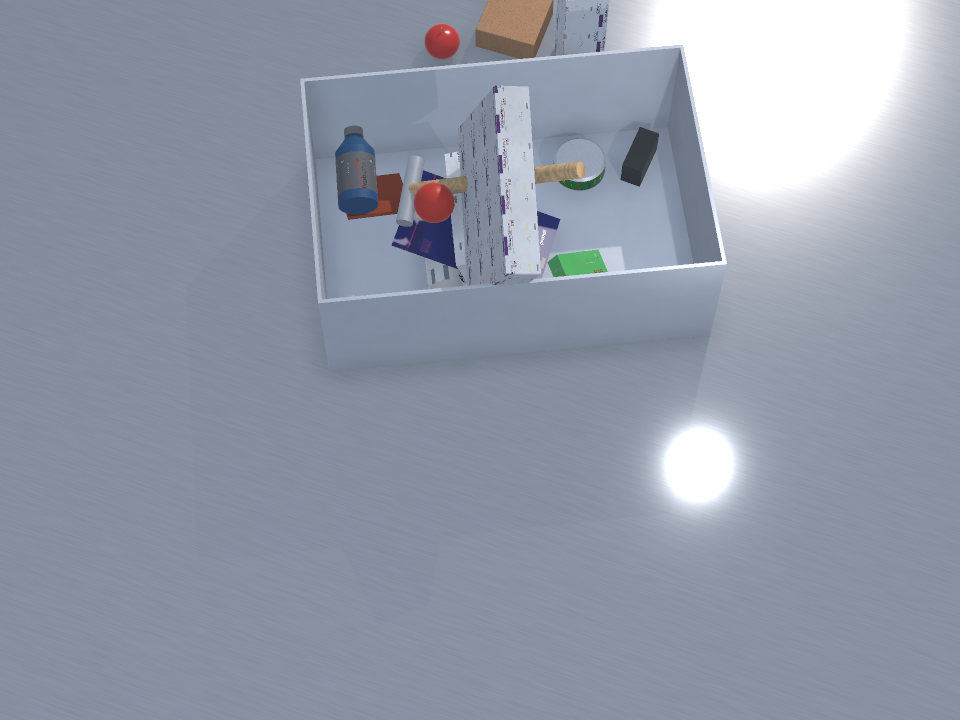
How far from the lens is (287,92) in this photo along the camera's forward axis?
3103 millimetres

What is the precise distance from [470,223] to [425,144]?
0.972 feet

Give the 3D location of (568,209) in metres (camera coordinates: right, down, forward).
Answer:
(0.144, -0.245, 2.993)

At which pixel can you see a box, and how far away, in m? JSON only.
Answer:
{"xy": [499, 190], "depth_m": 2.642}

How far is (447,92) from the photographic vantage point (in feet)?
9.55

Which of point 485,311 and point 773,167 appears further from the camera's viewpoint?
point 773,167

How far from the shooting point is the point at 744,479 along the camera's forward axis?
277.7 cm

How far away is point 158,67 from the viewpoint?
3127 millimetres

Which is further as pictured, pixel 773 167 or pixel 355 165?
pixel 773 167

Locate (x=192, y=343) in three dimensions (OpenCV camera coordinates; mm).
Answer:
(-451, -26, 2884)

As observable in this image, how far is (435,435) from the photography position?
110.67 inches

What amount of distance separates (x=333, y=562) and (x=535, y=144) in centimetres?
79.9

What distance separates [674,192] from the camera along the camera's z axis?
9.869ft

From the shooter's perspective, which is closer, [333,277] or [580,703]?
[580,703]

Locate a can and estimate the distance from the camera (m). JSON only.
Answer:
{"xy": [584, 154], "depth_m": 3.000}

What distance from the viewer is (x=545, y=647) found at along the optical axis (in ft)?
8.71

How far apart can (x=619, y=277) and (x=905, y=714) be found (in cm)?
74.6

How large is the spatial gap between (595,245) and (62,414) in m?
0.88

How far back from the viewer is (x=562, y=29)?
9.893 feet
